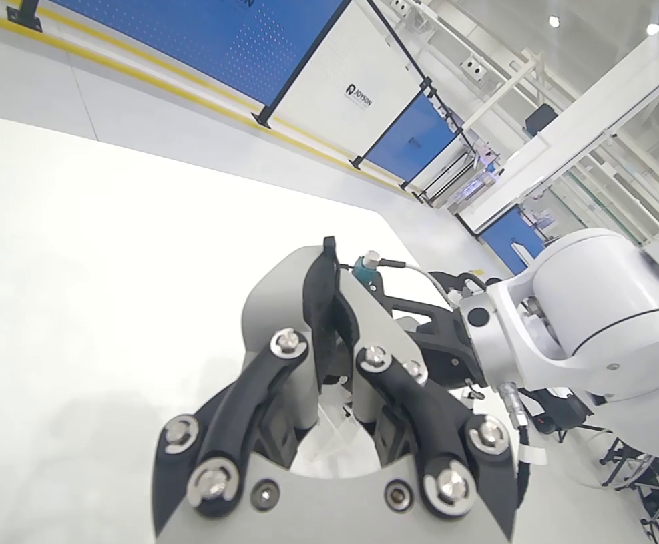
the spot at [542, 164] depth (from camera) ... 16 feet
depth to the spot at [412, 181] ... 15 feet
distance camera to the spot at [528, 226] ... 19 feet
